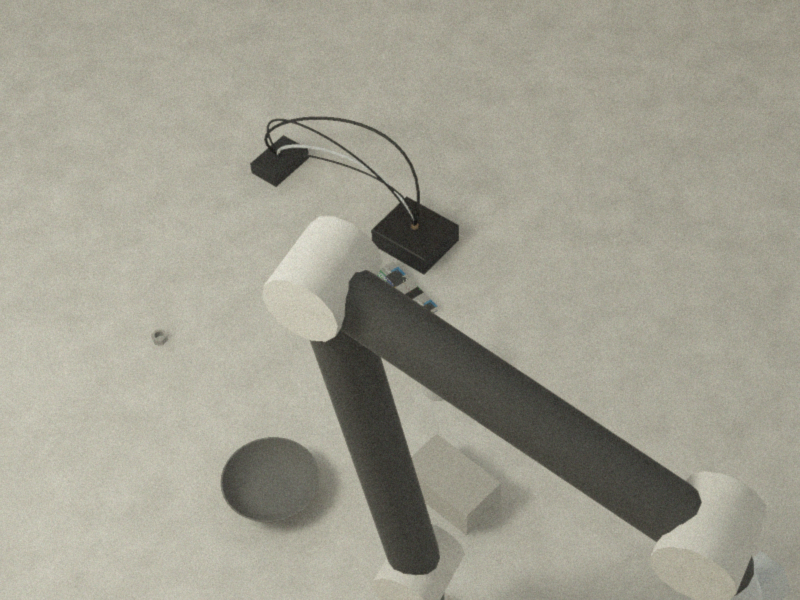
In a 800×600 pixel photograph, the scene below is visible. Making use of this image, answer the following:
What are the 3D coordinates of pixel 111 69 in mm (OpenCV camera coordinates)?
(-612, -489, 2941)

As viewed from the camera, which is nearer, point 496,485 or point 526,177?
point 496,485

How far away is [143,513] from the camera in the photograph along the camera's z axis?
225.7cm

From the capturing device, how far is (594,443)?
4.848 feet

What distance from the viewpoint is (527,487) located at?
2.271 m

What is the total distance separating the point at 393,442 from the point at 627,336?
0.859 m

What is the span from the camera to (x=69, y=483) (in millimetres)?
2297

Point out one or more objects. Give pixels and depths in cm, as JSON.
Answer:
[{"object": "box", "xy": [455, 484], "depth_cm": 220.5}]

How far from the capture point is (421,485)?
7.294 feet

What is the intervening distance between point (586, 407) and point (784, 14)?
114.3cm

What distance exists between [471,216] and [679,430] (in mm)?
597

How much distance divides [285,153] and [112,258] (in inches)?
15.09

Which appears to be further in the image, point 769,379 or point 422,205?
point 422,205

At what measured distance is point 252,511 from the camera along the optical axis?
224.4cm

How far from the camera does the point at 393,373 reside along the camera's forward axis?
7.947ft

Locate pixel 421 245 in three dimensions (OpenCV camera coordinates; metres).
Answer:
(0.040, -0.100, 2.546)

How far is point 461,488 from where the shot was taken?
2.200m

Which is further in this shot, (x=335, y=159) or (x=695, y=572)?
(x=335, y=159)
